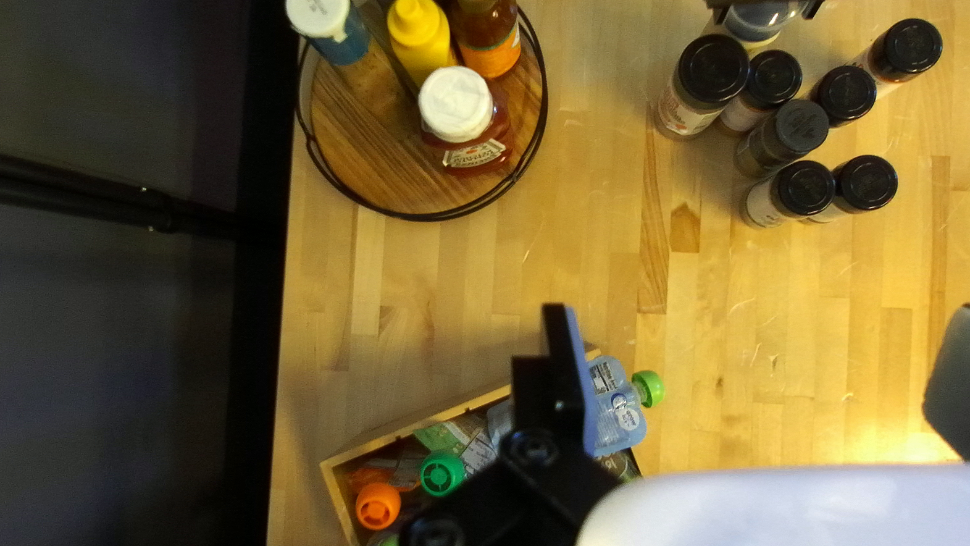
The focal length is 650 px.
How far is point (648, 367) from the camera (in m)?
0.628
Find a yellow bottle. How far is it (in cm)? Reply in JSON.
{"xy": [418, 24], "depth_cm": 48.3}
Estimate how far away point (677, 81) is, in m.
0.517
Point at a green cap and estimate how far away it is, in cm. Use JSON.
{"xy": [443, 469], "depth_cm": 47.9}
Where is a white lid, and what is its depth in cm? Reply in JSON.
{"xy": [455, 91], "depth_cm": 47.2}
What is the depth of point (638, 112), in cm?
63.6
